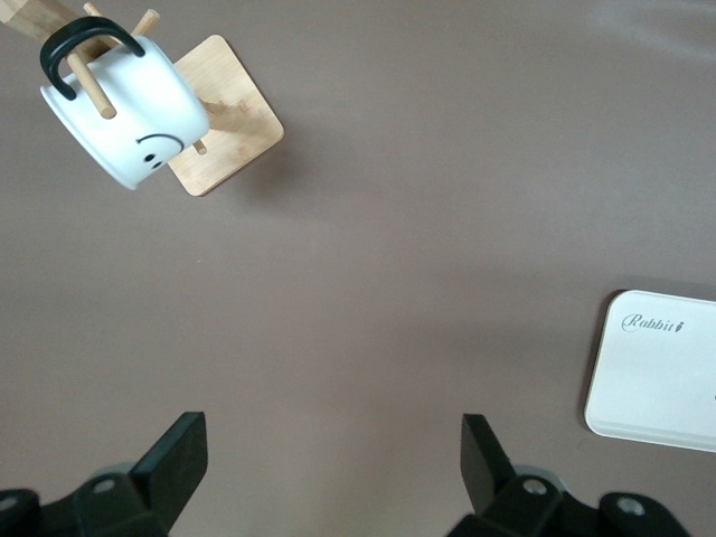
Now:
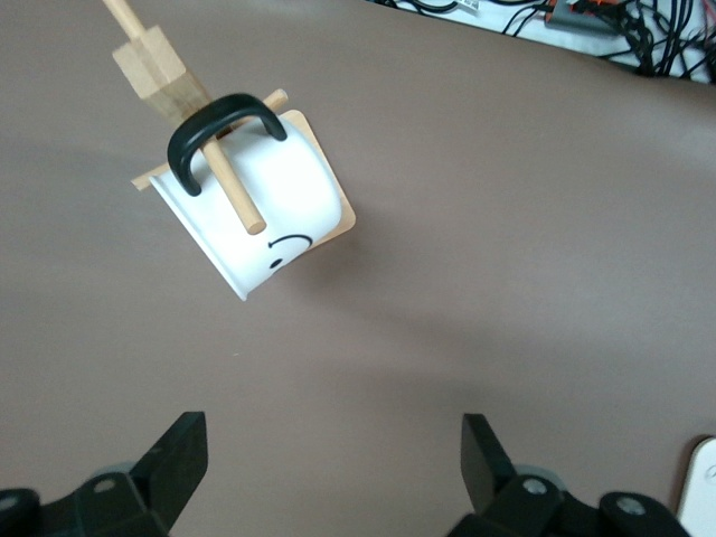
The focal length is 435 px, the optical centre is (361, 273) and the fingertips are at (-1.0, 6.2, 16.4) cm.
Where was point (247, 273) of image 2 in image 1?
[127, 167]
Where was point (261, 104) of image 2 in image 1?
[115, 25]
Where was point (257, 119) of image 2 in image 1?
[114, 38]
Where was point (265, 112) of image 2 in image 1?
[119, 31]
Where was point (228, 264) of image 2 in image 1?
[107, 159]
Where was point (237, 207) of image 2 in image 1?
[94, 101]
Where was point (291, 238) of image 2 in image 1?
[157, 136]
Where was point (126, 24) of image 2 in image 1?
out of view
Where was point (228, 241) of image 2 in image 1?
[102, 137]
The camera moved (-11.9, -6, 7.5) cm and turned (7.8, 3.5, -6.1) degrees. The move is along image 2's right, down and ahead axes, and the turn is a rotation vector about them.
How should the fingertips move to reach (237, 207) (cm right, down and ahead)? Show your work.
Same point in image 1: (94, 101)
Lens distortion: small
With the camera's turn undone = (94, 101) rotated by (-7.8, -3.5, 6.1) degrees = (87, 133)
Shift in x = 87 - 237 = -150 px
Pixels from centre = 87 - 361 = -274 px
Depth = (focal length * move right - pixels from centre * move ahead) / shift = (435 * (-11.9) - (-274) * 7.5) / (-150) = (-5176.5 - (-2055)) / (-150) = -3121.5 / (-150) = 20.8 cm
Right of the camera = (x - centre x) * depth / focal length = (237 - 361) * 20.8 / 435 = -5.9 cm
Down from the camera = (y - centre y) * depth / focal length = (207 - 273) * 20.8 / 435 = -3.2 cm
From the fingertips = (right, down, depth) - fingertips = (-5.9, -3.2, 20.8) - (-1.0, 6.2, 16.4) = (-4.9, -9.4, 4.4) cm
If I closed now, would that point be between the fingertips? no
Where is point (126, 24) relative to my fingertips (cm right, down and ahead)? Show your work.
Same point in image 1: out of view, so can't triangulate
Estimated depth: about 21.3 cm
Right of the camera: about -11.6 cm
Down from the camera: about -12.4 cm
From the fingertips = (right, down, depth) - fingertips = (-11.6, -12.4, 21.3) - (-1.0, 6.2, 16.4) = (-10.6, -18.6, 4.9) cm
If I closed now, would that point be between the fingertips? no
